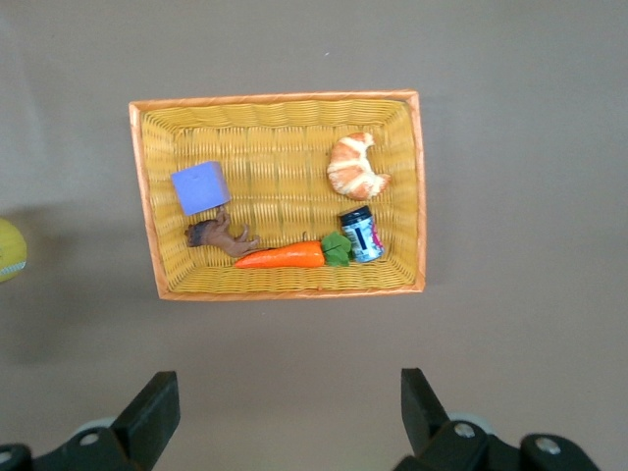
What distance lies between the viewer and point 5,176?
0.583 m

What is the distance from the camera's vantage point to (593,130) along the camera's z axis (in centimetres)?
57.4

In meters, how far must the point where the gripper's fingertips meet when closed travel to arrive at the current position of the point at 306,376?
0.502

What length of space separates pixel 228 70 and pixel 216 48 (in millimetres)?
35

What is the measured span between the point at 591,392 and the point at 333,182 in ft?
1.869

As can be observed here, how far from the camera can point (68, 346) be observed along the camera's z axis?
62.6 cm

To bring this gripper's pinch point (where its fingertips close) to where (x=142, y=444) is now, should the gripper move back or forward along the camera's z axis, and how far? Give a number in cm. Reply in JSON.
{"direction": "back", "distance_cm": 4.5}

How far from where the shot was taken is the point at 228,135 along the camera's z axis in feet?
1.862

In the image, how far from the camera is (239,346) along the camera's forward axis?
627mm

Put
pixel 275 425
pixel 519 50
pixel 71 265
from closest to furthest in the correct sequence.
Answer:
pixel 519 50, pixel 71 265, pixel 275 425

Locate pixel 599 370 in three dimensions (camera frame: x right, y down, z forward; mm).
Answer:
(477, 225, 635)

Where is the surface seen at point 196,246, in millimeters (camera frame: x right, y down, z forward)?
(-184, 15, 583)

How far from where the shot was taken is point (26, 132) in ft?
1.881

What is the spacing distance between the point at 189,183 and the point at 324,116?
21.1 cm

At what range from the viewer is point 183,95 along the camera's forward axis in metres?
0.565

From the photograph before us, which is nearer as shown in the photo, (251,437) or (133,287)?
(133,287)

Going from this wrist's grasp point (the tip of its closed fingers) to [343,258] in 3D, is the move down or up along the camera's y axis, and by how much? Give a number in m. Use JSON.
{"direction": "up", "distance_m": 0.027}

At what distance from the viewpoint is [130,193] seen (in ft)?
1.929

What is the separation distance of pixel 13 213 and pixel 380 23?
0.634m

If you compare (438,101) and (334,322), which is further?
(334,322)

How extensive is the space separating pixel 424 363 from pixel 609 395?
1.066 feet

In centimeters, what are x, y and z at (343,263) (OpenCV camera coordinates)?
(4.2, 4.1, 58.6)

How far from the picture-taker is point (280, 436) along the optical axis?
2.137 feet

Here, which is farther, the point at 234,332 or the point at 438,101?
the point at 234,332

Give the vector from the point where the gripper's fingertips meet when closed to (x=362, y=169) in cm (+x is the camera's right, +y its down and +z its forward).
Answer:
(7.7, -15.8, 38.5)

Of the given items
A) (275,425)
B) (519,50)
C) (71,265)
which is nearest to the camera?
(519,50)

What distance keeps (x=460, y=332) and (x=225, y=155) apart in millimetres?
471
